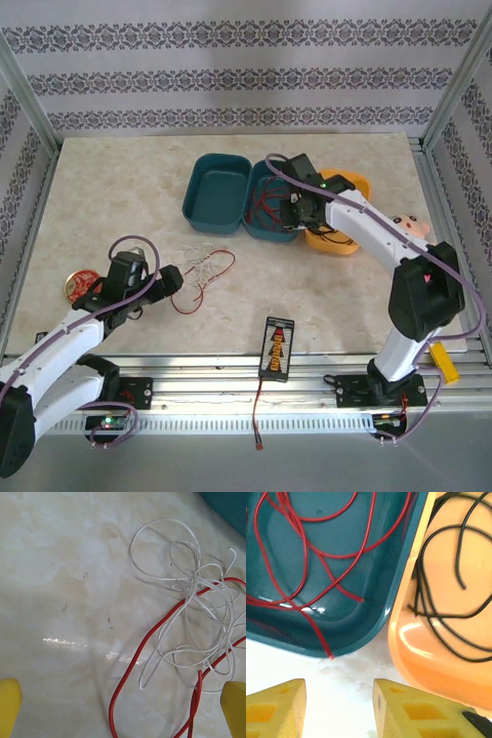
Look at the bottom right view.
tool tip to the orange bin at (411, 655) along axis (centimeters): 10.1
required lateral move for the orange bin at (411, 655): right
